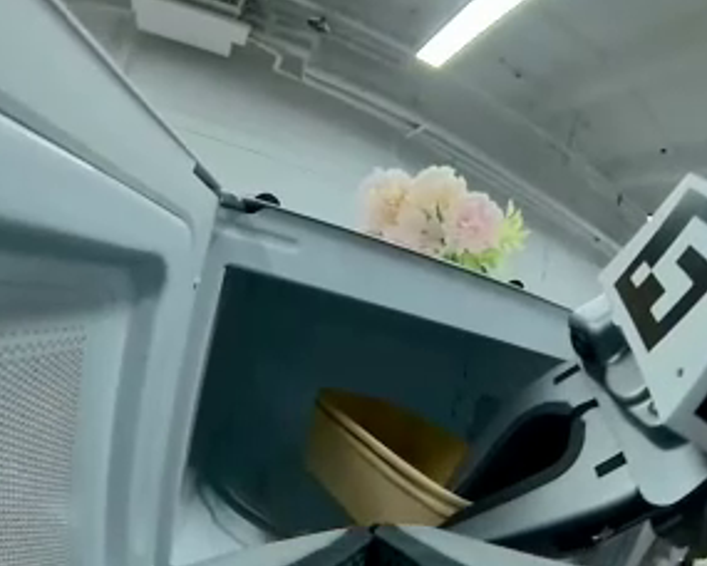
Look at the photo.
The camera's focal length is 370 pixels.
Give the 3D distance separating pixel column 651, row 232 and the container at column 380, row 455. 18 cm
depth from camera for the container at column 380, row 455 20 cm
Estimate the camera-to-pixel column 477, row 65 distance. 332 cm
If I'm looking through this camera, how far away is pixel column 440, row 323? 21 cm
